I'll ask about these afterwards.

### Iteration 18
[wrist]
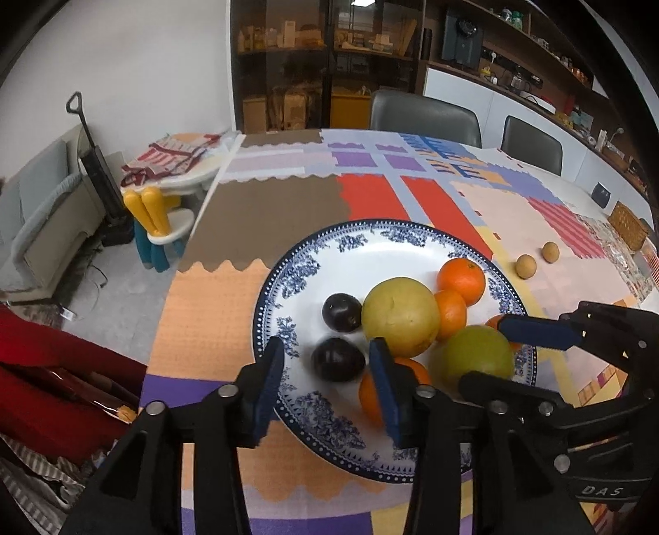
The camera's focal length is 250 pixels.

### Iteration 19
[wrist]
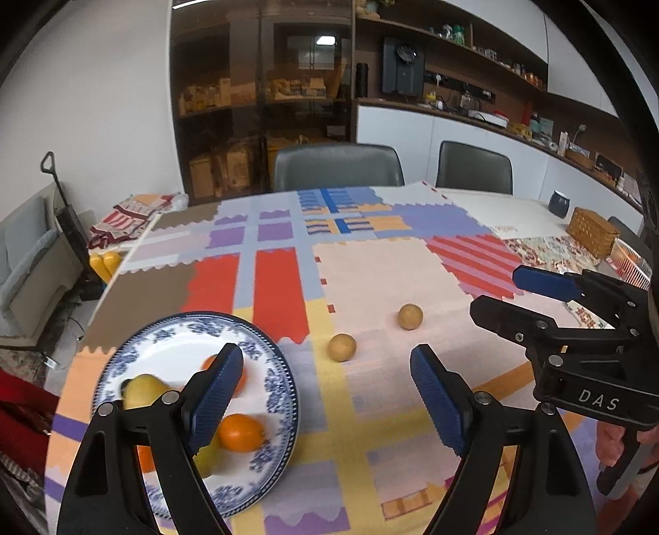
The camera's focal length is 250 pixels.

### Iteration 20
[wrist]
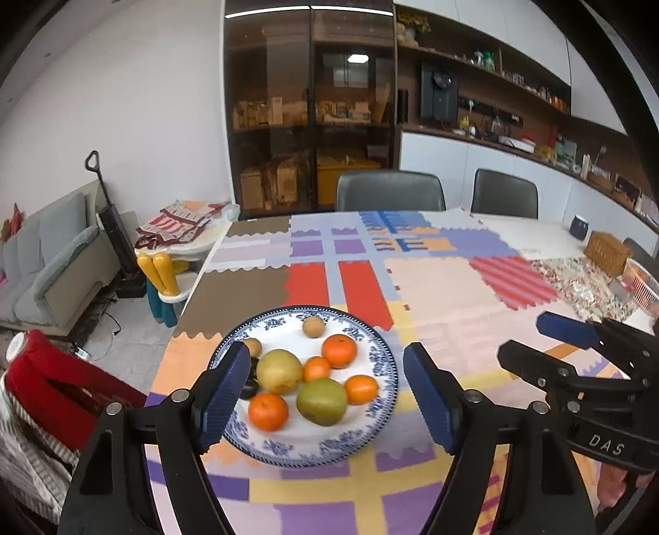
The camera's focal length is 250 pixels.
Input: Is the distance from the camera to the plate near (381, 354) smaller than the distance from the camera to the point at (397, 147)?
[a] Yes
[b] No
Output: [a] Yes
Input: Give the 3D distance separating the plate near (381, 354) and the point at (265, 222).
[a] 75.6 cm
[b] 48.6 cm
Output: [b] 48.6 cm
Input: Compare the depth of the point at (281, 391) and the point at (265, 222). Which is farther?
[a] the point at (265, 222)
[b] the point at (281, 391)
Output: [a] the point at (265, 222)
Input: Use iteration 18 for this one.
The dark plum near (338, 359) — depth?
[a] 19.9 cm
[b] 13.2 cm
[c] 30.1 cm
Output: [b] 13.2 cm
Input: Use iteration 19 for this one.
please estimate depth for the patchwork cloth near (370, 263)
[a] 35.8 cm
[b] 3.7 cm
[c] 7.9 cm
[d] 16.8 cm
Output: [a] 35.8 cm
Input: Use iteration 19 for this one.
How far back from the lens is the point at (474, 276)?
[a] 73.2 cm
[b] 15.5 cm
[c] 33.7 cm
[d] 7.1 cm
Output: [c] 33.7 cm
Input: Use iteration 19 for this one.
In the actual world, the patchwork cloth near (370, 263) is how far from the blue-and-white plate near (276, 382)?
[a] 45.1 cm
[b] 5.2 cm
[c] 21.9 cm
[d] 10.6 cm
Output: [c] 21.9 cm
